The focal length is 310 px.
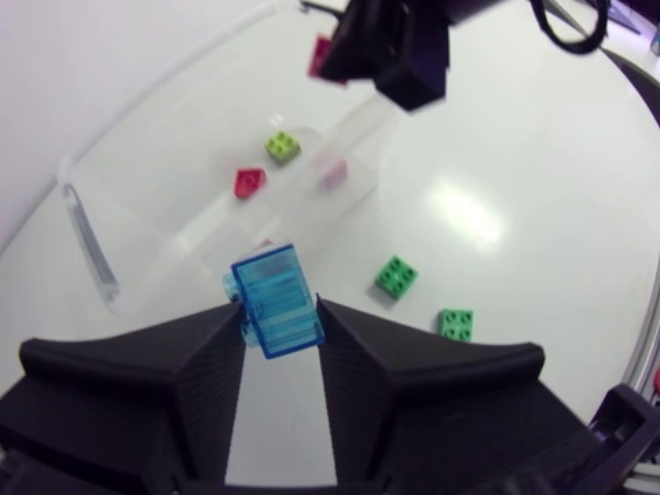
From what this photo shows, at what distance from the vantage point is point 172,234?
0.35 meters

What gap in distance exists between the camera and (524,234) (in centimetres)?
32.1

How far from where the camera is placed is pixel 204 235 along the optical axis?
1.135ft

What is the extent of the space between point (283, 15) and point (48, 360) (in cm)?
68.9

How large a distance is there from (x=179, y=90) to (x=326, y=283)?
1.401 feet

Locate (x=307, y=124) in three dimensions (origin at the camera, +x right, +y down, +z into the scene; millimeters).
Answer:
(-27, -164, 394)

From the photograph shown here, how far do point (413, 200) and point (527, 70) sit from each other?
382 millimetres

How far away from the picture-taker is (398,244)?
1.081 feet

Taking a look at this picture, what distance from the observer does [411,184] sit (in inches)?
13.85

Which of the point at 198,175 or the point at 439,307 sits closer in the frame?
the point at 439,307

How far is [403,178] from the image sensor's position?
35.6cm

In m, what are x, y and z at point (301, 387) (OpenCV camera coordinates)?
(-0.024, 0.138, 0.286)

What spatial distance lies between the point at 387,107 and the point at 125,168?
0.42m

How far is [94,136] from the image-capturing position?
1.392ft

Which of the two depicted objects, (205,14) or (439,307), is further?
(205,14)

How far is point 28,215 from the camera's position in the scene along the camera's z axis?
0.39 meters

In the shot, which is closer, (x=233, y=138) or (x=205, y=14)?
(x=233, y=138)

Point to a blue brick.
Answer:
(277, 292)
